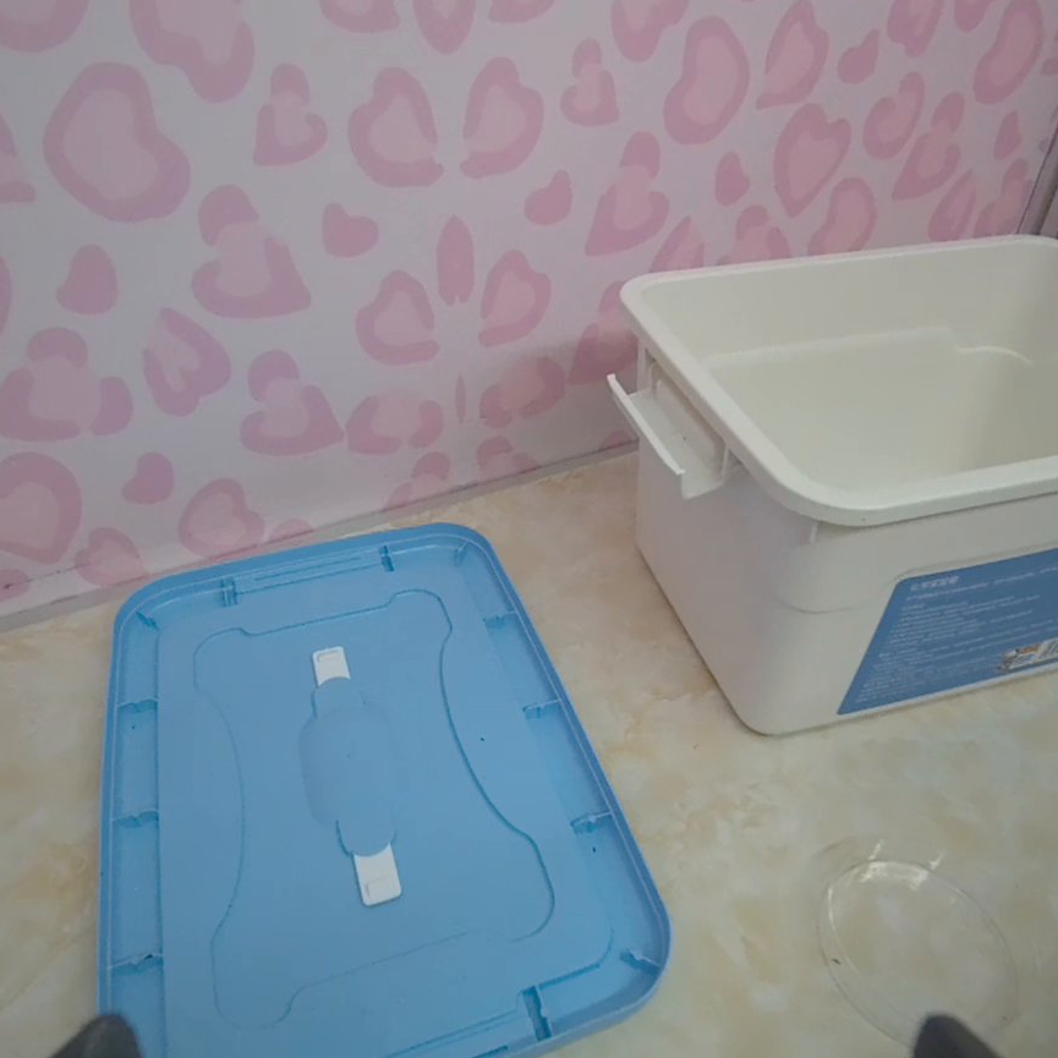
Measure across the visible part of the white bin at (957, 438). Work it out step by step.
Physical size ≈ 27.0 cm
Edges: (966, 242), (1039, 670)
Size in the image = sqrt((1039 - 966)^2 + (670 - 242)^2) = 434 px
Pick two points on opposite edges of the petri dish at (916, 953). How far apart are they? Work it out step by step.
Physical size ≈ 8.8 cm
Edges: (821, 953), (999, 929)
Size in the image = sqrt((999 - 821)^2 + (953 - 929)^2) = 180 px
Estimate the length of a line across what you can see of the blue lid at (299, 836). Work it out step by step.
Physical size ≈ 25.2 cm
Edges: (100, 909), (584, 734)
Size in the image = sqrt((584 - 100)^2 + (909 - 734)^2) = 515 px
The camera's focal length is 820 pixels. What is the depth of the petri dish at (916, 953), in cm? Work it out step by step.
Distance from the camera = focal length * physical size / size in the image = 820 * 8.8 / 180 = 40.1 cm
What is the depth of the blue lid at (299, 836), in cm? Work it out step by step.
Distance from the camera = focal length * physical size / size in the image = 820 * 25.2 / 515 = 40.1 cm
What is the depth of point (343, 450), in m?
0.607
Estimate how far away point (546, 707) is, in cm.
47.3
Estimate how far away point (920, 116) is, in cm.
66.9
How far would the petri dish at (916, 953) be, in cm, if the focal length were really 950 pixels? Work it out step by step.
Distance from the camera = focal length * physical size / size in the image = 950 * 8.8 / 180 = 46.4 cm
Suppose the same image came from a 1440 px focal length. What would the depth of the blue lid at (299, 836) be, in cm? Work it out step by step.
Distance from the camera = focal length * physical size / size in the image = 1440 * 25.2 / 515 = 70.5 cm
